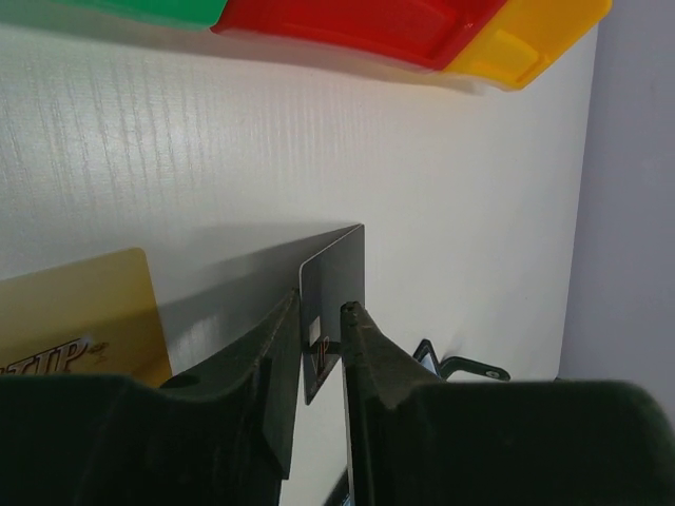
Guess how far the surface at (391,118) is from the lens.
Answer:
~22 cm.
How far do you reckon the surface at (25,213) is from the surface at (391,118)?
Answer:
~17 cm.
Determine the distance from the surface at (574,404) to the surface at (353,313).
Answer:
~9 cm.
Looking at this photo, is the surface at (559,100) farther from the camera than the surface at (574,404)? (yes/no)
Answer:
Yes.
